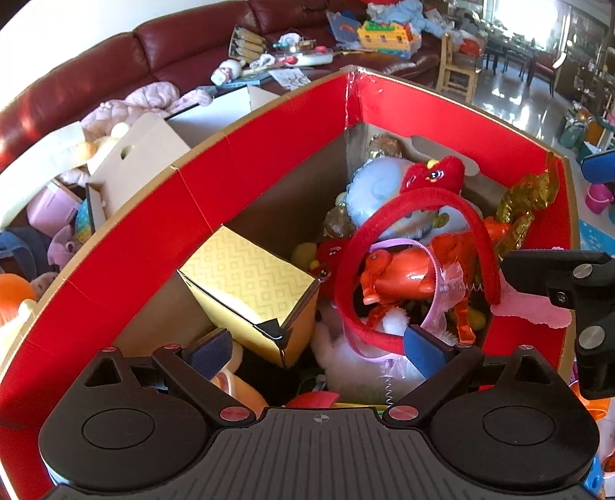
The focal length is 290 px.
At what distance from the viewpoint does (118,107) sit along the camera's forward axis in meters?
0.72

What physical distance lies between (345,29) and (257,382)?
6.989ft

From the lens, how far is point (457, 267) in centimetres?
18.5

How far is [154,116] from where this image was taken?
49.8 centimetres

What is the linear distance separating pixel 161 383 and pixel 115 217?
0.14 meters

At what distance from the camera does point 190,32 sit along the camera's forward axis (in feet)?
3.04

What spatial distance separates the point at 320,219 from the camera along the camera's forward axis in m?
0.38

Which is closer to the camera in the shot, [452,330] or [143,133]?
[452,330]

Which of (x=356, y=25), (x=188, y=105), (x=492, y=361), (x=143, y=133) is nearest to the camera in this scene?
(x=492, y=361)

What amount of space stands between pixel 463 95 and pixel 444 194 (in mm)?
2629

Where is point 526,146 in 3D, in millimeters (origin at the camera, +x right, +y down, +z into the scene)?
(212, -117, 219)

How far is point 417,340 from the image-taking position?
0.377ft

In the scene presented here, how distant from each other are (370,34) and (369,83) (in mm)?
1792

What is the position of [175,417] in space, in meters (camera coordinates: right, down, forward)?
(-0.033, 0.036, 0.054)

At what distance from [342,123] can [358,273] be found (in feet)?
0.57

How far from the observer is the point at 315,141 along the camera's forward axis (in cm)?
28.4

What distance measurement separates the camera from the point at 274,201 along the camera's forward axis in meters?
0.28

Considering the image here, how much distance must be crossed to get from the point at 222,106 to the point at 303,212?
1.506 ft

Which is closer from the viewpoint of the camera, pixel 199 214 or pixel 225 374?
pixel 225 374

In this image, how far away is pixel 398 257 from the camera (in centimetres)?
25.2

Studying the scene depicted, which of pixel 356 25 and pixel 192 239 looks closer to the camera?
pixel 192 239

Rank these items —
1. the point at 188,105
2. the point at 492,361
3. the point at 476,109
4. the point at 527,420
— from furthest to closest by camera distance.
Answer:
the point at 188,105 > the point at 476,109 > the point at 492,361 > the point at 527,420

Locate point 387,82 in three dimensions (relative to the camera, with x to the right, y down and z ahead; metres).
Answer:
(0.075, -0.198, 0.266)
